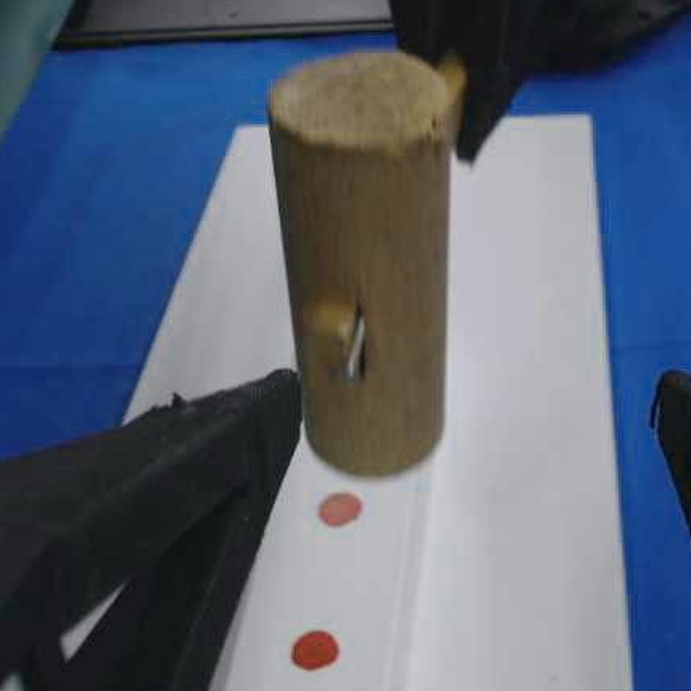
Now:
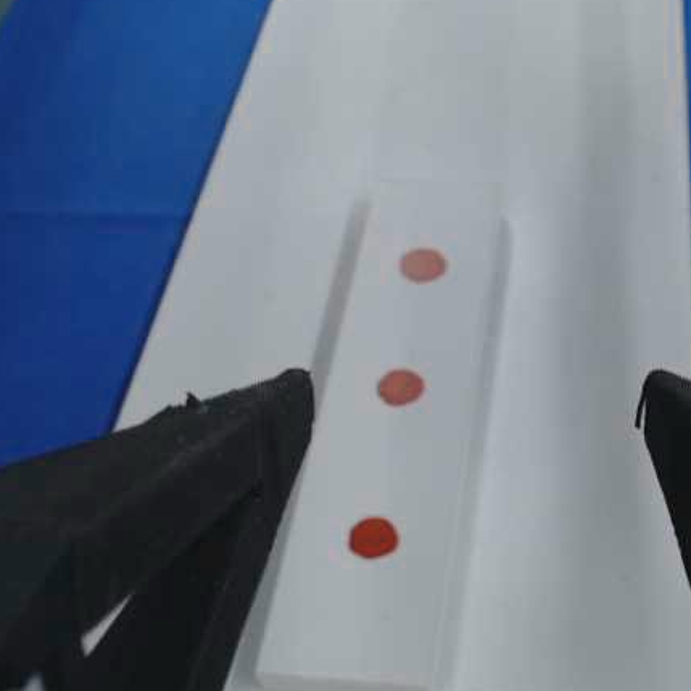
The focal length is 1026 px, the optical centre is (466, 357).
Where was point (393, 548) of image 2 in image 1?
[333, 659]
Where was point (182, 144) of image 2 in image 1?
[137, 298]
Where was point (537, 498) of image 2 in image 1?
[471, 607]
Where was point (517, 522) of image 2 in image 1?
[453, 631]
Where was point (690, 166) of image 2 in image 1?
[605, 301]
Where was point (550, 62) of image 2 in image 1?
[475, 213]
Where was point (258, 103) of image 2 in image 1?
[208, 259]
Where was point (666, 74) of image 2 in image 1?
[580, 221]
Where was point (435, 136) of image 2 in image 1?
hidden
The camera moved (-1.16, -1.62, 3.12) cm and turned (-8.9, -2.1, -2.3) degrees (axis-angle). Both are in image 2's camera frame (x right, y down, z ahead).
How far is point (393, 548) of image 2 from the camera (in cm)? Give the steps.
In image 1: (333, 659)
Lens distortion: small
With the camera's turn undone = (333, 659) rotated by (8.9, 2.1, 2.3) degrees = (366, 487)
Shift in y = 487 - 548 = -61 px
Pixels from centre = 487 - 357 = 130 px
Depth = (focal length * move down - pixels from centre * move ahead) / shift = (1026 * (-1.62) - 130 * 3.12) / (-61) = (-1662.12 - 405.6) / (-61) = -2067.72 / (-61) = 33.9 cm
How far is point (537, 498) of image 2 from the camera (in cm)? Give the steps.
In image 1: (471, 607)
Lens distortion: small
With the camera's turn undone = (471, 607) rotated by (8.9, 2.1, 2.3) degrees = (501, 444)
Shift in y = 444 - 498 = -54 px
Pixels from centre = 444 - 357 = 87 px
Depth = (focal length * move down - pixels from centre * move ahead) / shift = (1026 * (-1.62) - 87 * 3.12) / (-54) = (-1662.12 - 271.44) / (-54) = -1933.56 / (-54) = 35.8 cm
